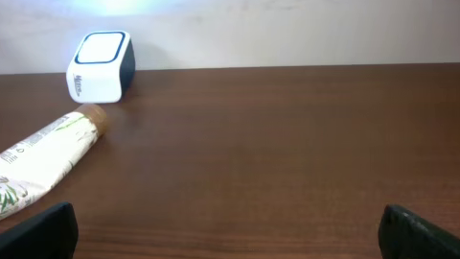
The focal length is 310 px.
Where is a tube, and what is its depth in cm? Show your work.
Pixel: (21, 174)
Opposite edges: (1, 153), (32, 202)
Span in the image = sqrt((32 - 1)^2 + (202 - 153)^2) = 58 px
Real span ≈ 6.4 cm
Depth = focal length * real span / span in the image = 310 * 6.4 / 58 = 34.2 cm
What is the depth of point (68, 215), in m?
0.091
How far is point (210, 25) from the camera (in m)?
0.594
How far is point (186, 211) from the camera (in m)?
0.314
